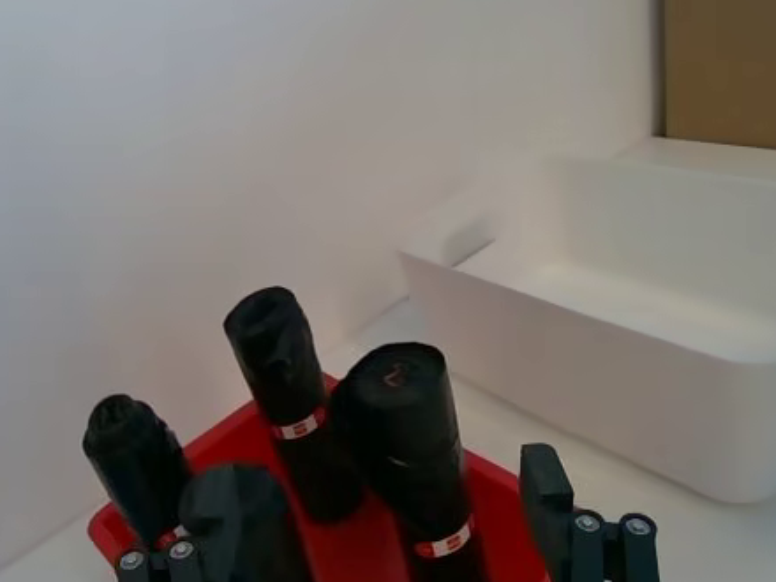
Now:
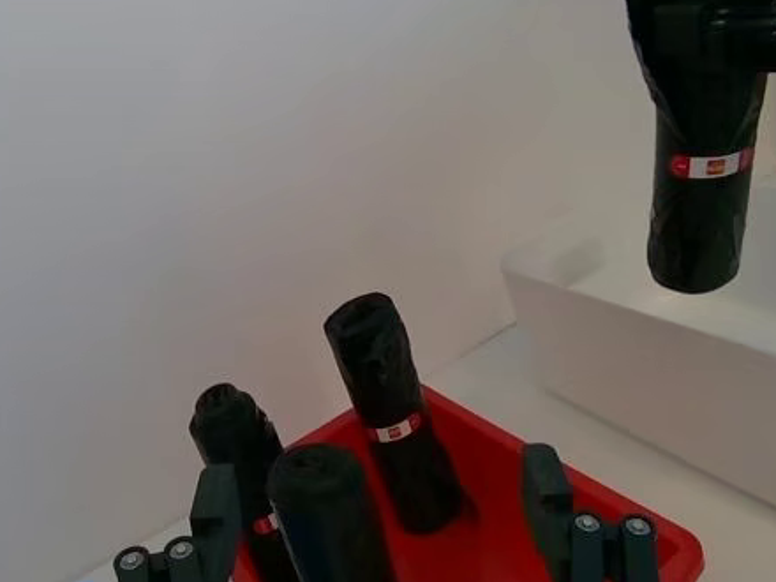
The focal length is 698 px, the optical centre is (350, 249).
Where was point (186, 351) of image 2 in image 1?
[67, 350]
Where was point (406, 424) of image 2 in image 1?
[311, 419]
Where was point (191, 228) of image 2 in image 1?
[68, 217]
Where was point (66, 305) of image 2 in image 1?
out of view
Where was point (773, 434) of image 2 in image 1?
[658, 410]
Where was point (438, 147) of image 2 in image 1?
[329, 124]
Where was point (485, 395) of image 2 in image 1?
hidden
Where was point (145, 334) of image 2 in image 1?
[20, 334]
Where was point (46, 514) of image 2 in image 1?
out of view
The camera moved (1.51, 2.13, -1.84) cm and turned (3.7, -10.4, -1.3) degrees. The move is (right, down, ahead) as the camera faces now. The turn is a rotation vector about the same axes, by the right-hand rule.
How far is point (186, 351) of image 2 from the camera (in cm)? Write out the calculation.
Same point in image 1: (67, 350)
Lens distortion: small
With the camera's turn undone = (67, 350) rotated by (-3.7, 10.4, 1.3) degrees = (201, 385)
Shift in y = 385 − 351 = 34 px
Pixels from centre = 385 − 249 = 136 px
Depth = (focal length × move down − pixels from centre × move ahead) ÷ shift = (698 × 2.13 − 136 × (-1.84)) ÷ 34 = (1486.74 − (-250.24)) ÷ 34 = 1736.98 ÷ 34 = 51.1 cm
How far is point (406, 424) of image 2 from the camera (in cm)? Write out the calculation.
Same point in image 1: (311, 419)
Lens distortion: small
With the camera's turn undone = (311, 419) rotated by (-3.7, 10.4, 1.3) degrees = (434, 469)
Shift in y = 469 − 424 = 45 px
Pixels from centre = 469 − 249 = 220 px
Depth = (focal length × move down − pixels from centre × move ahead) ÷ shift = (698 × 2.13 − 220 × (-1.84)) ÷ 45 = (1486.74 − (-404.8)) ÷ 45 = 1891.54 ÷ 45 = 42.0 cm
